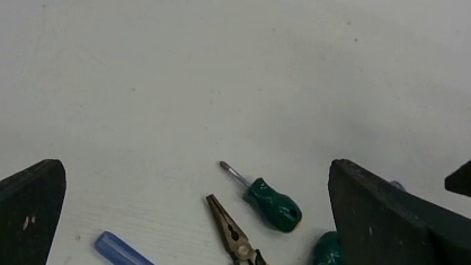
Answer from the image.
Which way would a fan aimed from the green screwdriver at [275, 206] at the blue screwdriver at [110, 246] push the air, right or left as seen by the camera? left
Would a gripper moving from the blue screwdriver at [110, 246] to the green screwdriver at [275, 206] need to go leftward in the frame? no
